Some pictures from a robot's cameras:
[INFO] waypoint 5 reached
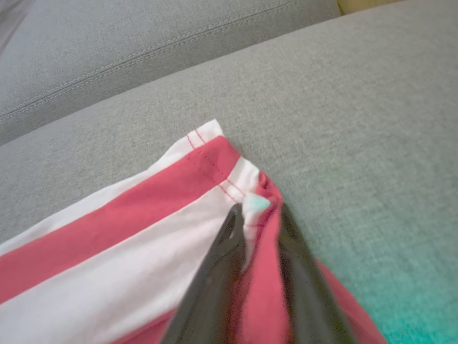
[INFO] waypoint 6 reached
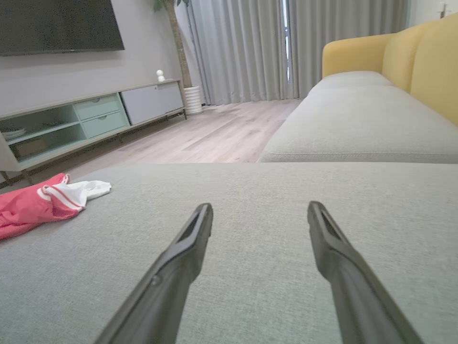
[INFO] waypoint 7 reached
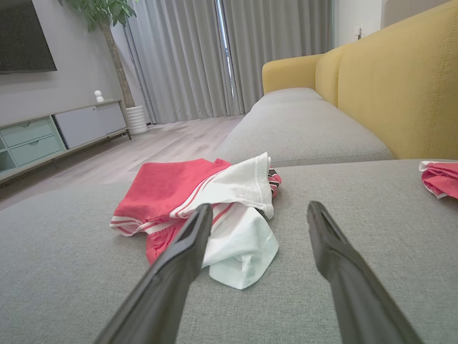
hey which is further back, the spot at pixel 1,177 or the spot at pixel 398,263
The spot at pixel 1,177.
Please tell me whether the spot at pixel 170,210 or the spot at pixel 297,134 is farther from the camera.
The spot at pixel 297,134.
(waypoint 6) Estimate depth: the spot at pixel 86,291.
25 cm.
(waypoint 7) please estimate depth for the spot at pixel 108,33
313 cm.
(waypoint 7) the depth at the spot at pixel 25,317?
24 cm.
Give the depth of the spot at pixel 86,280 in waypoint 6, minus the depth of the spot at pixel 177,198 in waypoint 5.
15 cm.
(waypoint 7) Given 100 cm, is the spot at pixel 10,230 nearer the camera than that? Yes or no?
Yes.
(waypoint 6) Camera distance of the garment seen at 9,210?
41 cm.
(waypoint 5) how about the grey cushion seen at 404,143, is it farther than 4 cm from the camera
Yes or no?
Yes.
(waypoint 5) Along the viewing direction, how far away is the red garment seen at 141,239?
11 cm.
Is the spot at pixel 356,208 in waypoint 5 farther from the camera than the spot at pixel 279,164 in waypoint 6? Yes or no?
No.
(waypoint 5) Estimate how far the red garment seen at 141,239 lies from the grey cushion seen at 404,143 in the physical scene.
13 cm.
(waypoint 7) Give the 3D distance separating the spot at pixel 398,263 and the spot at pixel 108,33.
379 cm.
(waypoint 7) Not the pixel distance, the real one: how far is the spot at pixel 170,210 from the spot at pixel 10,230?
35 cm.
